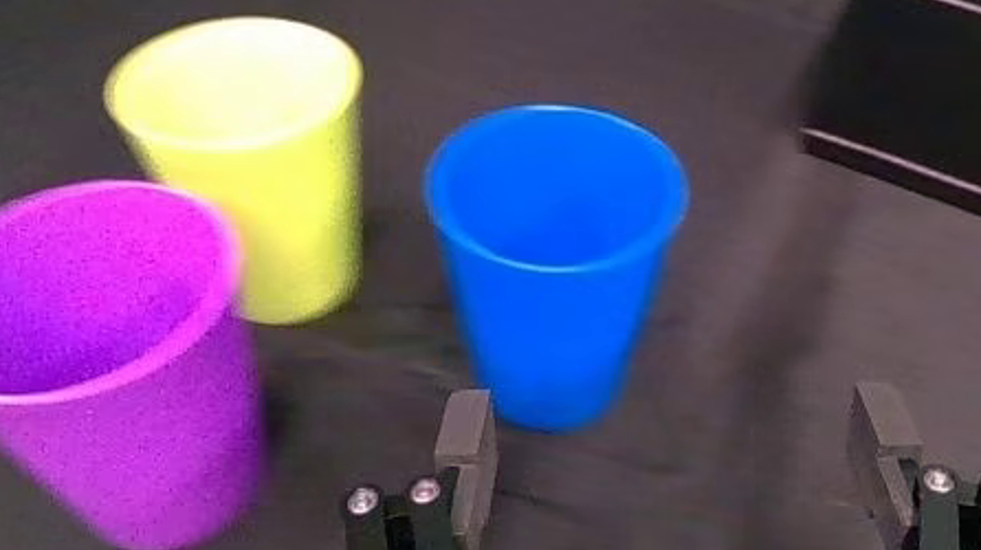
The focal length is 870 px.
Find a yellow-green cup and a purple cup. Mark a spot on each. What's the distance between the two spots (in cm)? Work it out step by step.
Yellow-green cup: at (247, 163), depth: about 22.7 cm
Purple cup: at (93, 355), depth: about 23.0 cm
Offset across the image: about 6.7 cm
Depth offset = 23.0 - 22.7 = 0.3 cm
Distance = sqrt(offset across the image^2 + depth offset^2) = sqrt(6.7^2 + 0.3^2) = 6.7 cm
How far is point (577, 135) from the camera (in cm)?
25.1
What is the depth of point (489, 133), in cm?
23.9
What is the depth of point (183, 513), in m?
0.214
